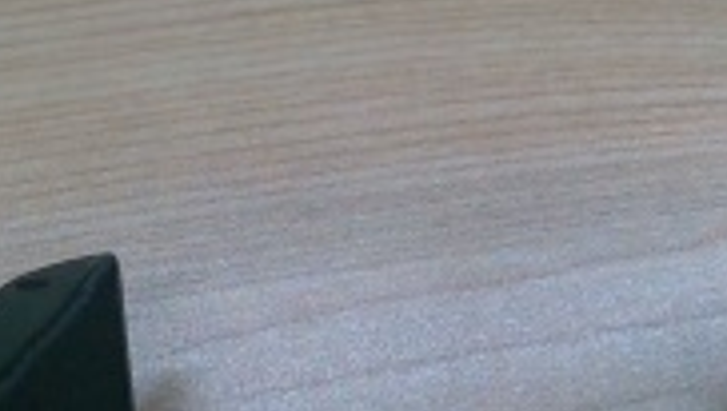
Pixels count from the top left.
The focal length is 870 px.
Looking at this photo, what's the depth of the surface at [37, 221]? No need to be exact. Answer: 12 centimetres.
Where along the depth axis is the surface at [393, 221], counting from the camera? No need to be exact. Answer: 12 centimetres.
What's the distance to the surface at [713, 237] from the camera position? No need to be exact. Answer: 12 centimetres.
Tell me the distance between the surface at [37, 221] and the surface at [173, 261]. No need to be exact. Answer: 2 centimetres.
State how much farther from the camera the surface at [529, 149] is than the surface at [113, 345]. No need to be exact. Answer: 4 centimetres.
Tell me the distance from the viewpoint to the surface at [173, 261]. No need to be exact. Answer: 11 centimetres.
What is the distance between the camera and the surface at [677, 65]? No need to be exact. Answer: 13 centimetres.
